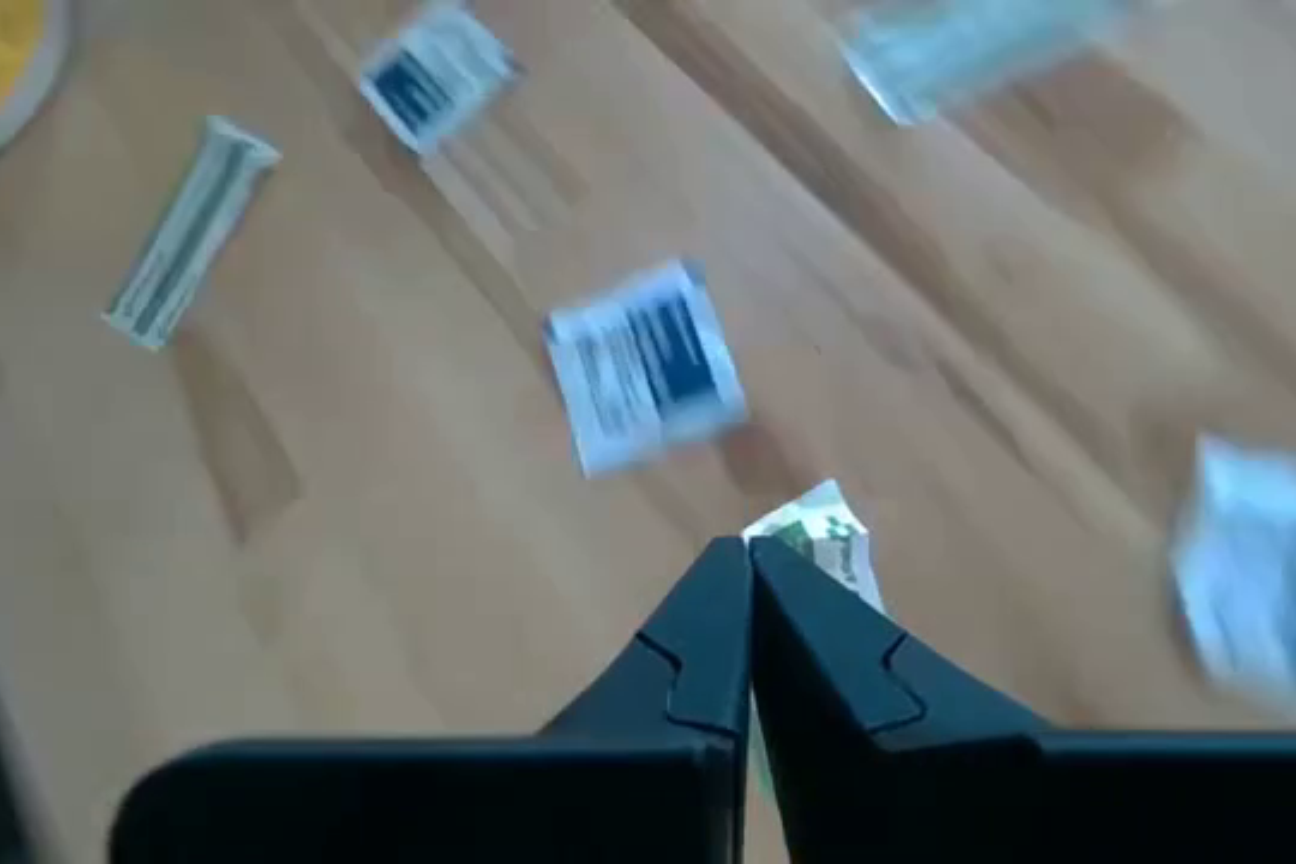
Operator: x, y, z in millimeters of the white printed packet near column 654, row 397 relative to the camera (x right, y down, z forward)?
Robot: -8, -10, 233
